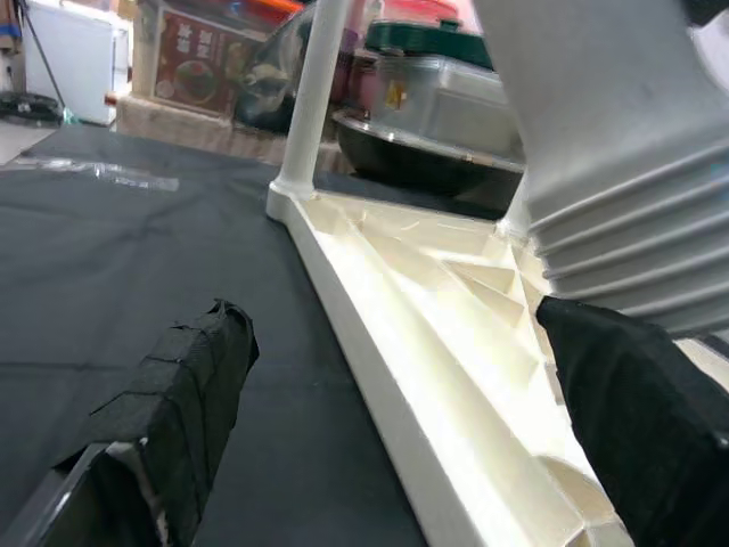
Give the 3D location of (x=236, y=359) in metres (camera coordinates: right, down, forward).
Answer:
(-0.028, 0.017, 0.095)

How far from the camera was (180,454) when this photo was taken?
70mm

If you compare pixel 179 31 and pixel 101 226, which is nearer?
pixel 101 226

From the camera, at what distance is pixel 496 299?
1.364 feet

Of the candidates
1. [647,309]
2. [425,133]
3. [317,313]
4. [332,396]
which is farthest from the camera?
[425,133]

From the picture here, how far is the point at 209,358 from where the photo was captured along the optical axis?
0.266ft

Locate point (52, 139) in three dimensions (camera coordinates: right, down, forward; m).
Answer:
(-0.410, -0.177, 0.595)

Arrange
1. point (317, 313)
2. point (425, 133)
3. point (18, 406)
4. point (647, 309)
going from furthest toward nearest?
point (425, 133) → point (317, 313) → point (18, 406) → point (647, 309)

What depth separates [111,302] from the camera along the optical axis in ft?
1.005

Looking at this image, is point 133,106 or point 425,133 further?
point 133,106

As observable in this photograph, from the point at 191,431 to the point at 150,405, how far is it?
11 millimetres

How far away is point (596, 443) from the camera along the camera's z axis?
0.273 feet

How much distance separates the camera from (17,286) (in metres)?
0.296

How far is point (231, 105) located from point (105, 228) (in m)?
0.806

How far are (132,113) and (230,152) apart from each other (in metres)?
0.219

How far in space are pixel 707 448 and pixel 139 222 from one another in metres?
0.454

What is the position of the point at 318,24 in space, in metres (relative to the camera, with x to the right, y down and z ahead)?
(-0.054, -0.256, 0.470)

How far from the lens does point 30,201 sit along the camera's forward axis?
41.3 cm

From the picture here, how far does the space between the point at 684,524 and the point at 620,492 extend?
0.013 meters

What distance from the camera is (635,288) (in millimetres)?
96

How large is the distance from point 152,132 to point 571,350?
114.0cm

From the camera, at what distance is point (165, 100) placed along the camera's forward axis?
106.3cm

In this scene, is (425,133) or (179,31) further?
(179,31)
